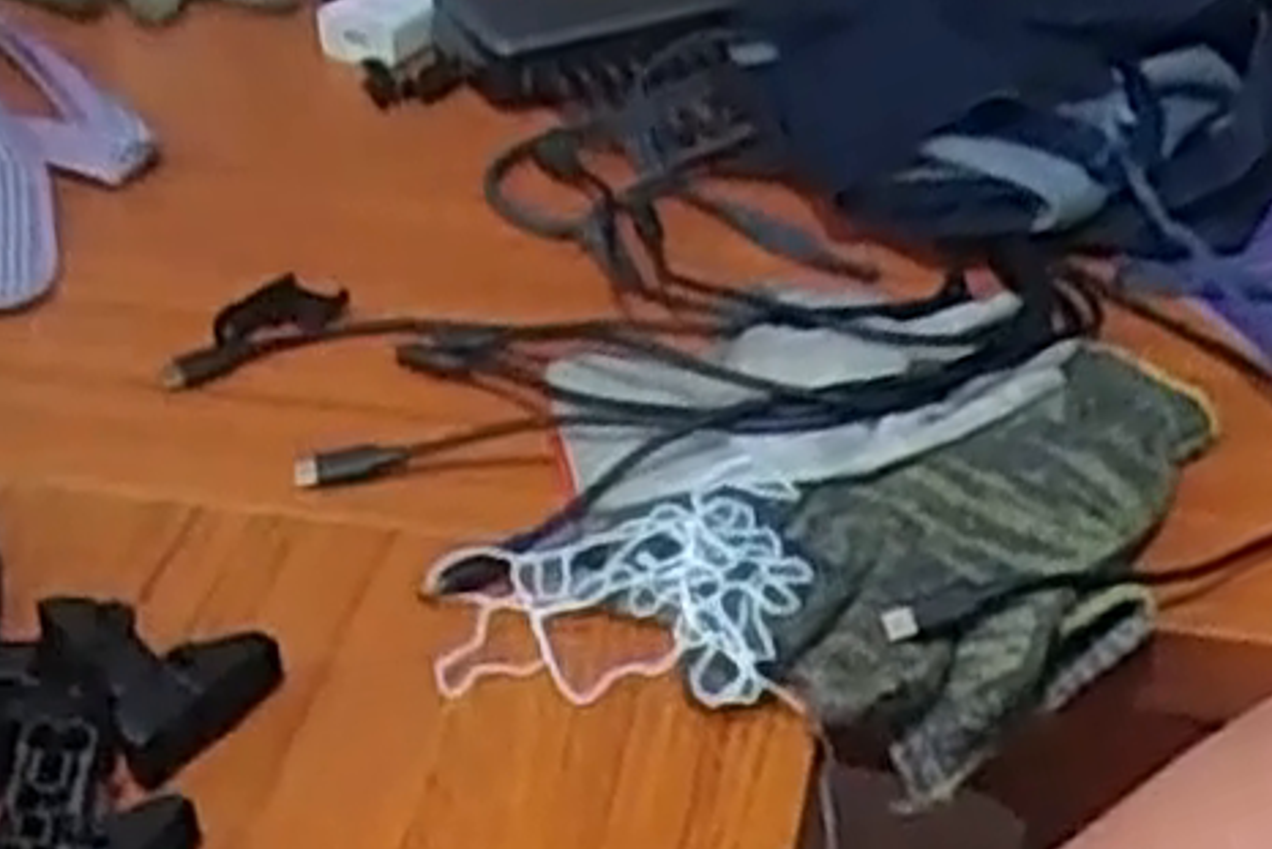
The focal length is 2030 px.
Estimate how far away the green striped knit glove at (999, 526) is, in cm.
56.3
